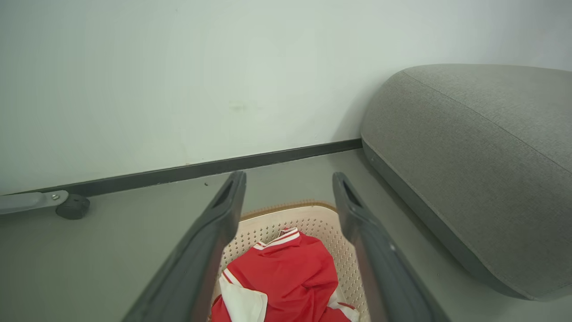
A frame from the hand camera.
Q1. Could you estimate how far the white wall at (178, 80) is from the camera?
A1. 44.3 centimeters

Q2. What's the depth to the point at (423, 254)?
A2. 52.6 centimeters

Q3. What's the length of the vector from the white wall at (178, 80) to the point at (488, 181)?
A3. 63.5 centimeters

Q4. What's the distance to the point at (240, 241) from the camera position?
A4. 41.5 centimeters

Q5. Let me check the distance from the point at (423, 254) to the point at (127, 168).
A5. 78.1 centimeters

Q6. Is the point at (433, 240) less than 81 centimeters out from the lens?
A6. yes

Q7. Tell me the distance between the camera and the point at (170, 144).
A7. 53.4 centimeters

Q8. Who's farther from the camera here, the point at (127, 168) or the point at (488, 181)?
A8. the point at (127, 168)

